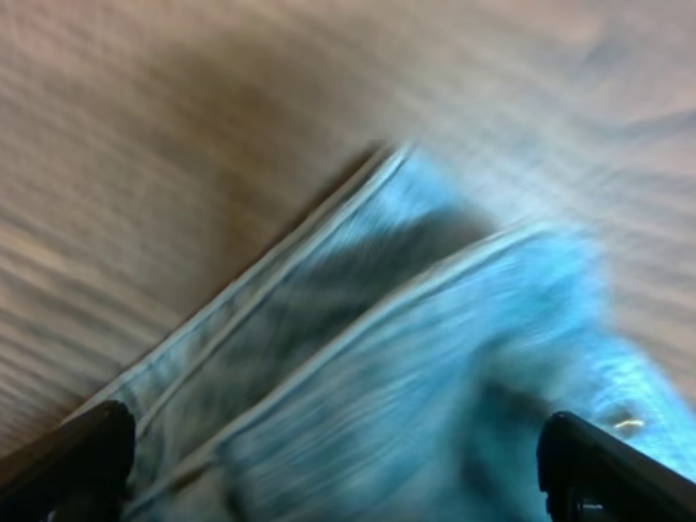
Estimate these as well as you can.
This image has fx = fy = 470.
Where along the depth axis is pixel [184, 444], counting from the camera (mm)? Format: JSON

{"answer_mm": 127}

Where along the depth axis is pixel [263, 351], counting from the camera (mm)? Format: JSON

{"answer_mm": 128}

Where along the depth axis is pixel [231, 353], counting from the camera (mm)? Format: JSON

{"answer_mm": 127}

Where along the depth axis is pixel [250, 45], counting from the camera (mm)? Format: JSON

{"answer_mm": 121}

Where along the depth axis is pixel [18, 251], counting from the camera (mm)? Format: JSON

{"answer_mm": 122}

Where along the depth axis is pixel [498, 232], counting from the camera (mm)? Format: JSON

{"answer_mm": 129}

